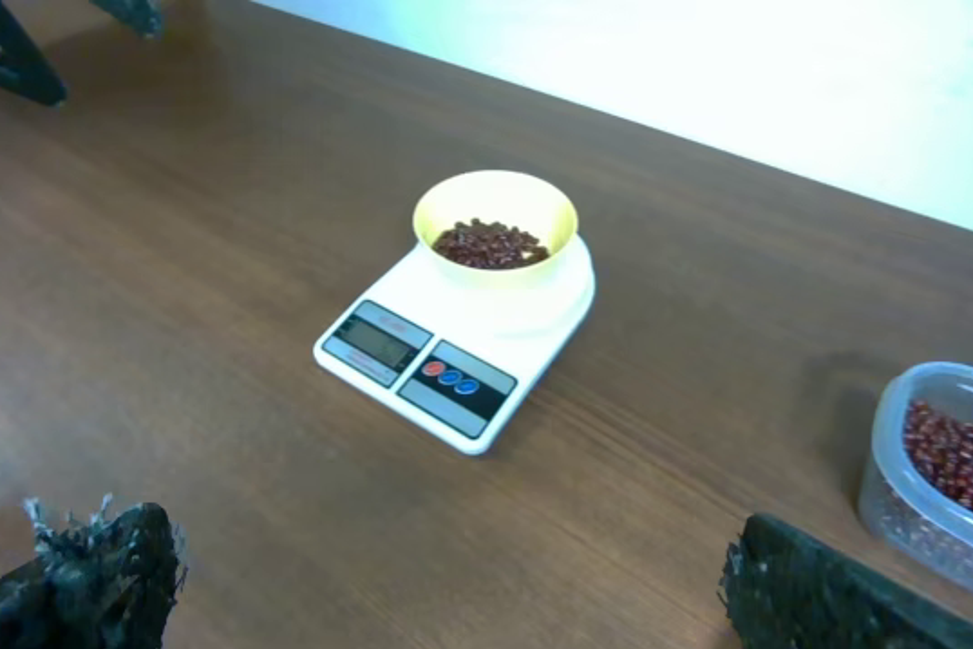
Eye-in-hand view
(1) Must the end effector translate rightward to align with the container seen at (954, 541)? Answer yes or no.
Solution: yes
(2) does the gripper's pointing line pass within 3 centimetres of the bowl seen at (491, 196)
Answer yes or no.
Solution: no
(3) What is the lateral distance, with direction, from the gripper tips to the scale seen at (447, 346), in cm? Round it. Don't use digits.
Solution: left by one centimetre
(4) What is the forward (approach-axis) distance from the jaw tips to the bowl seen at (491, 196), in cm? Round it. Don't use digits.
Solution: forty-one centimetres
